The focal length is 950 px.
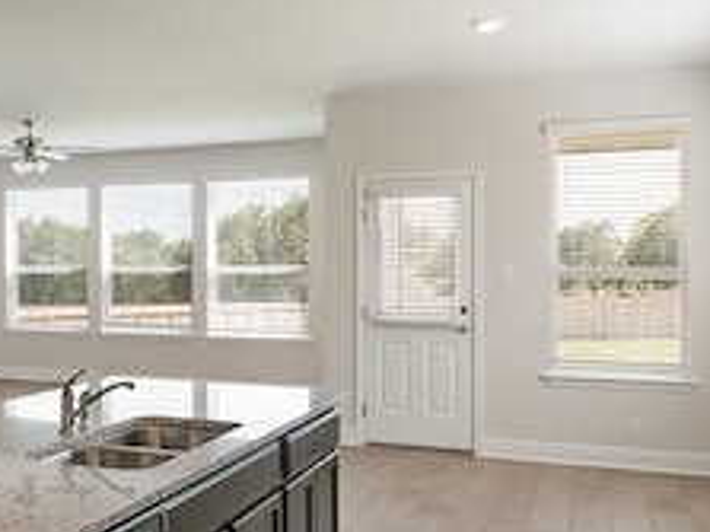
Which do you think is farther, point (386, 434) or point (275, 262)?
point (275, 262)

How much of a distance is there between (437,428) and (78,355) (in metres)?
4.77

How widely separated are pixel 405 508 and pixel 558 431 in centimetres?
185

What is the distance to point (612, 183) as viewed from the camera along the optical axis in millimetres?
6832

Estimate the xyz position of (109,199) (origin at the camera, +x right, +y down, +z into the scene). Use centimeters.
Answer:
(-272, -73, 1019)

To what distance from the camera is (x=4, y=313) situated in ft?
34.0

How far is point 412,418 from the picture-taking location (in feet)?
23.1

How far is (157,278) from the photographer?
10.0 metres

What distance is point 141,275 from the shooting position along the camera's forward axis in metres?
10.1

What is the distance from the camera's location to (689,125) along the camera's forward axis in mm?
6652

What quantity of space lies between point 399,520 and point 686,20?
9.96 ft

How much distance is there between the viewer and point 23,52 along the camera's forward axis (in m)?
5.57

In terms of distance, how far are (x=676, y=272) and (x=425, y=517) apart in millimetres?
2609

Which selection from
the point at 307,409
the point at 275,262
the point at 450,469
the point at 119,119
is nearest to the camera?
the point at 307,409

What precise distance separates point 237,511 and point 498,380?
15.0 feet

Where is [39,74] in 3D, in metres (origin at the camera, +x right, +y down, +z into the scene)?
(-2.12, -1.28, 6.19)

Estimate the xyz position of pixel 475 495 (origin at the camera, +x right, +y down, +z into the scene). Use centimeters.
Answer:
(68, 137, 571)

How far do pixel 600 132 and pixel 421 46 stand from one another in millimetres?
1589

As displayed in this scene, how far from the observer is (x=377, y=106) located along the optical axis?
7.20m

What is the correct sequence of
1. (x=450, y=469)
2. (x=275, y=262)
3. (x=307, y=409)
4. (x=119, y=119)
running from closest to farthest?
(x=307, y=409), (x=450, y=469), (x=119, y=119), (x=275, y=262)

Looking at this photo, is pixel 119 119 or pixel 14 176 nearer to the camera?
pixel 119 119

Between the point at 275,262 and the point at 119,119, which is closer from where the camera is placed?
the point at 119,119

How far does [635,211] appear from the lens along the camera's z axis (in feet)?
22.2
